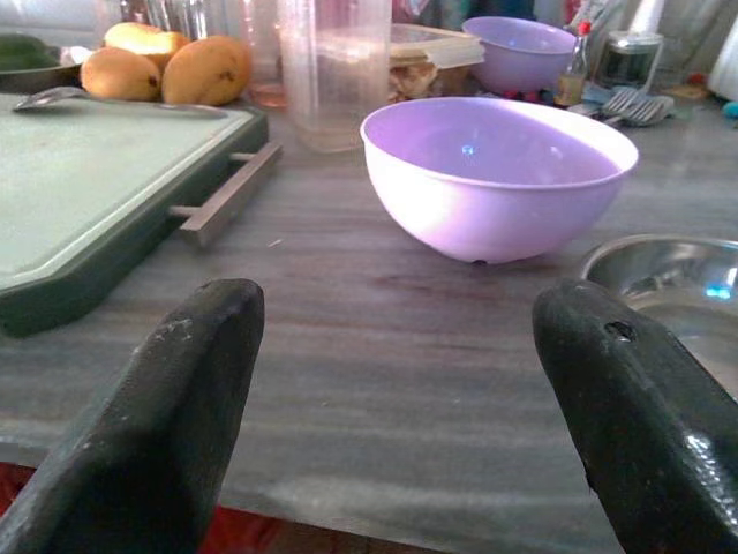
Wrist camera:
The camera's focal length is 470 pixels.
Looking at the purple bowl at 499,174 and point 373,324, the camera sits closer to point 373,324.
Point 187,129 appears at a camera distance of 365 millimeters.
Between point 99,94 and point 444,234, the one that lies farther from the camera is point 99,94.
The distance from the camera to point 378,382 is 182 millimeters.
From where the picture was taken, point 592,159 is about 251 millimeters away.
Measured from the camera, point 579,362 is 80 millimeters away.
